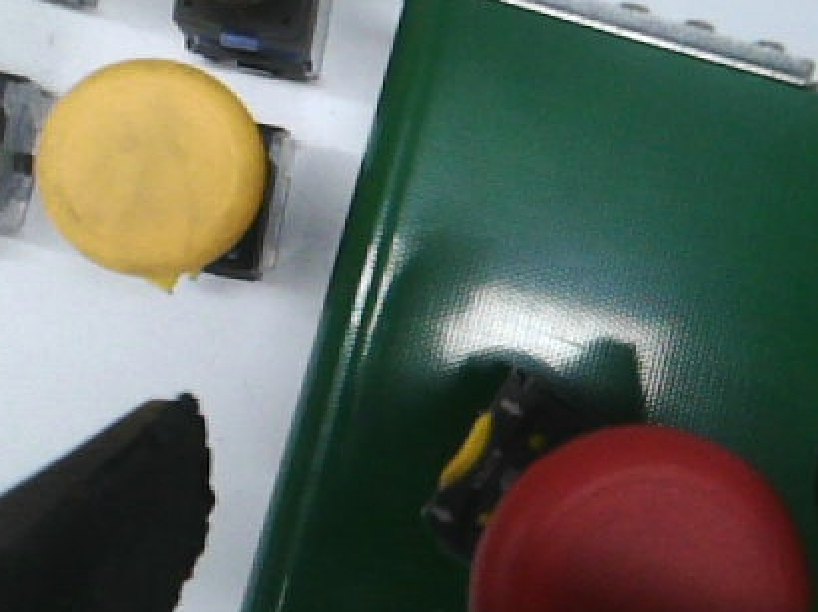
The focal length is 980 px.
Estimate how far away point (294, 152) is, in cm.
24.8
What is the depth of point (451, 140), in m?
0.185
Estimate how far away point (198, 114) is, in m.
0.172
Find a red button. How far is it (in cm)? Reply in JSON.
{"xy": [641, 587], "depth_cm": 11.5}
